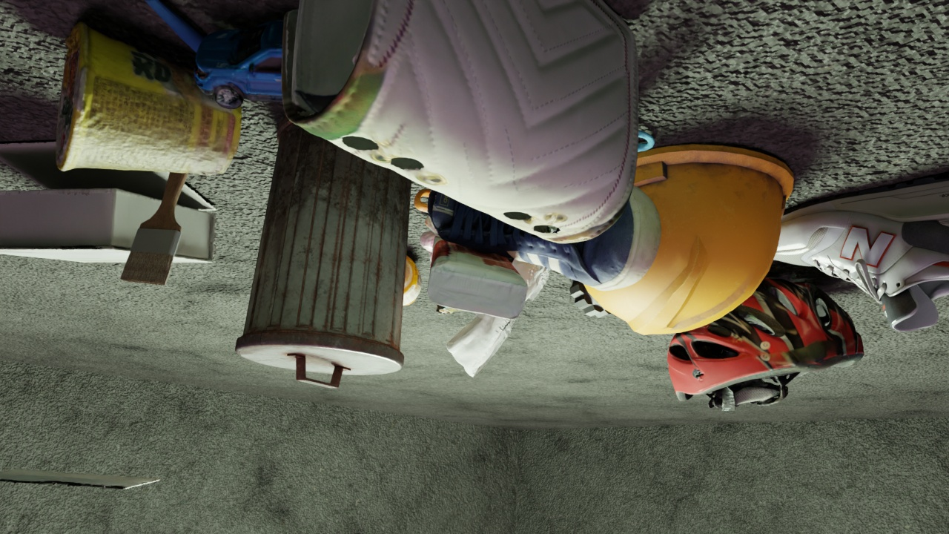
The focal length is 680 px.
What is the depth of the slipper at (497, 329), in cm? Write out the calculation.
Edges: (541, 266), (460, 365)
Real size parallel to the image plane ≈ 16.4 cm
Size in pixels = √((541 - 460)² + (365 - 266)²) = 128 px
Distance = focal length · real size / size in pixels = 680 · 16.4 / 128 = 87.1 cm
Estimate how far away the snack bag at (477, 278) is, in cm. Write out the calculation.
Edges: (430, 271), (527, 289)
Real size parallel to the image plane ≈ 9.1 cm
Size in pixels = √((527 - 430)² + (289 - 271)²) = 99 px
Distance = focal length · real size / size in pixels = 680 · 9.1 / 99 = 62.5 cm
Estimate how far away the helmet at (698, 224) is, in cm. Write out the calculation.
Edges: (731, 146), (654, 335)
Real size parallel to the image plane ≈ 19.6 cm
Size in pixels = √((731 - 654)² + (335 - 146)²) = 204 px
Distance = focal length · real size / size in pixels = 680 · 19.6 / 204 = 65.3 cm
